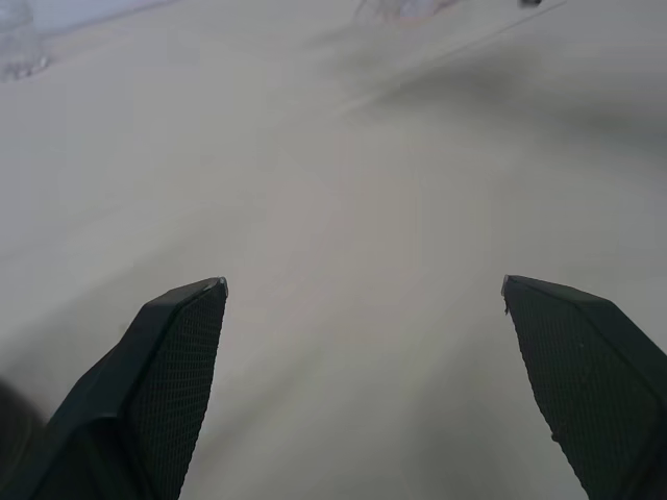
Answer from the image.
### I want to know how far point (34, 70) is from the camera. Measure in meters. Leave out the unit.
0.448

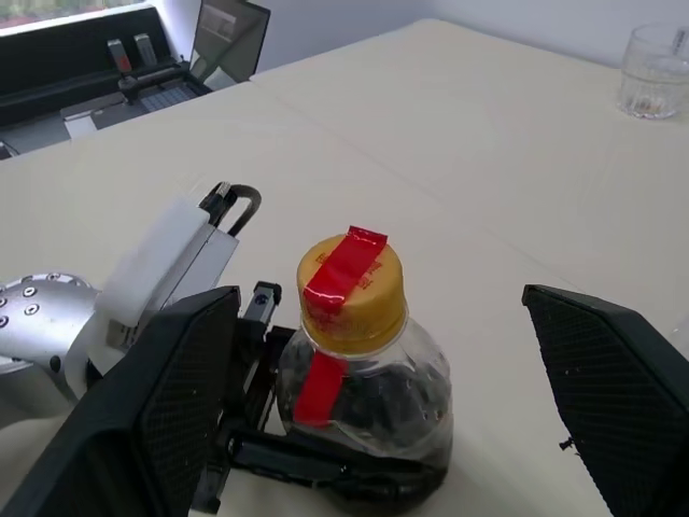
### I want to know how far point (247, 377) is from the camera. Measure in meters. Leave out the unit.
0.164

